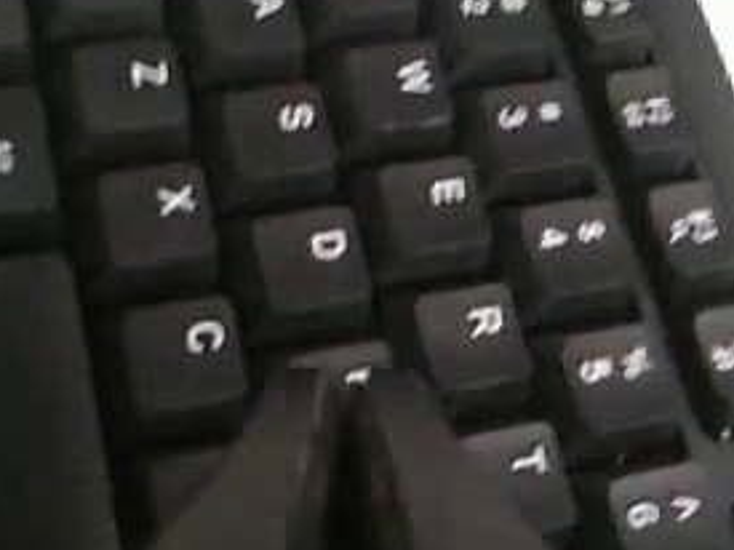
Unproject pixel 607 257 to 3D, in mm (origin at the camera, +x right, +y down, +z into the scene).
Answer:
(34, -3, 187)

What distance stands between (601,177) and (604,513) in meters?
0.050

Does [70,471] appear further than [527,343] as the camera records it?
No

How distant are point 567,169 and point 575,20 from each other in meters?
0.026

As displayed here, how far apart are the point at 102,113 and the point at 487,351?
0.060m

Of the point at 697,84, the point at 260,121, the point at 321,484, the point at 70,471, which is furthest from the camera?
the point at 697,84

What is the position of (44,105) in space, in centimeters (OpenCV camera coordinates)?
(-4.4, -2.3, 17.6)

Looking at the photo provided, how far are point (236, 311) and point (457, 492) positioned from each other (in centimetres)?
8.3

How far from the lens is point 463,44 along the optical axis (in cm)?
19.4

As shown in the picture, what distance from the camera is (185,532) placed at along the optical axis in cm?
8.7

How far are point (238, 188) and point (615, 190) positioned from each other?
58 mm

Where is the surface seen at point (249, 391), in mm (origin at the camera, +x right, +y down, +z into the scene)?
(-15, 15, 169)

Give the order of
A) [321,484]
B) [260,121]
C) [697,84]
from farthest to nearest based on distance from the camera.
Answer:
[697,84]
[260,121]
[321,484]

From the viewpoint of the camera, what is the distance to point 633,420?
7.07 inches

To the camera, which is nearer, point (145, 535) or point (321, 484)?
point (321, 484)

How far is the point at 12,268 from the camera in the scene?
0.164 metres

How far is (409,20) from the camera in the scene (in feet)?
0.636

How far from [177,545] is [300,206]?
0.098 metres

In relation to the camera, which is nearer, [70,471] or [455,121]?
[70,471]

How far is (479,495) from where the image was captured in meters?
0.094

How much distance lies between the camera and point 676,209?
193mm

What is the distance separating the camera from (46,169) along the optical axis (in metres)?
0.170

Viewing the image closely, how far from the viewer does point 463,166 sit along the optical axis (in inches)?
7.32
